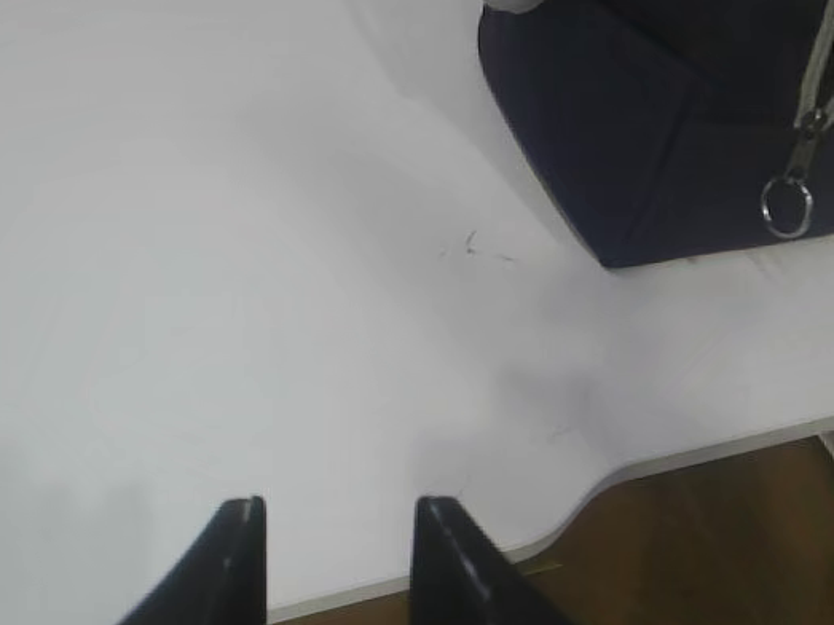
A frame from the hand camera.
L/R of the zipper at (814,118) w.r.t. gripper:
Right.
Wrist-cam up/down from the gripper axis toward the zipper at (814,118):
Up.
